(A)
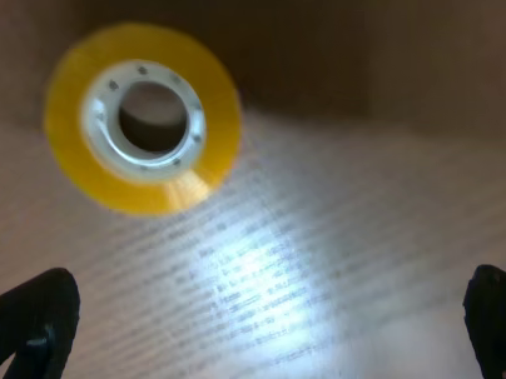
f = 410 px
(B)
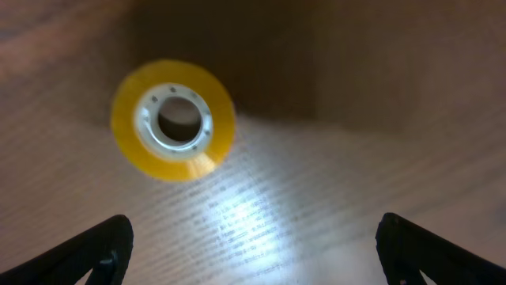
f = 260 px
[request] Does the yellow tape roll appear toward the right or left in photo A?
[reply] left
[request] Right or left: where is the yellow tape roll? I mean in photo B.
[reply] left
